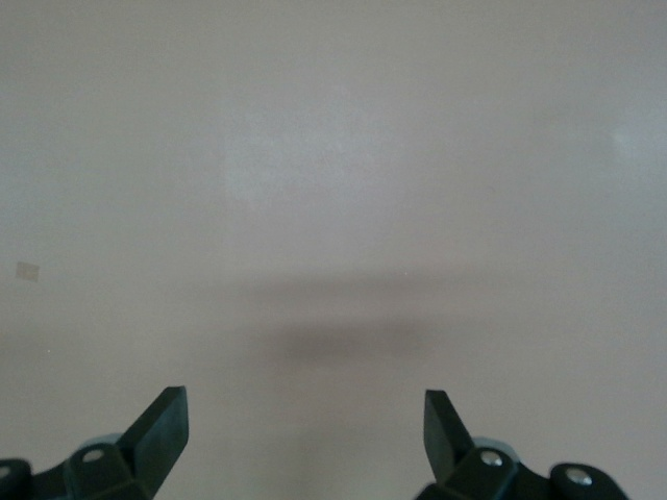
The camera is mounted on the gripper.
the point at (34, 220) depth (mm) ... 549
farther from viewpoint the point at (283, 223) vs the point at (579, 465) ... point at (283, 223)
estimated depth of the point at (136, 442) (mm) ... 113
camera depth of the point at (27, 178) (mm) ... 544
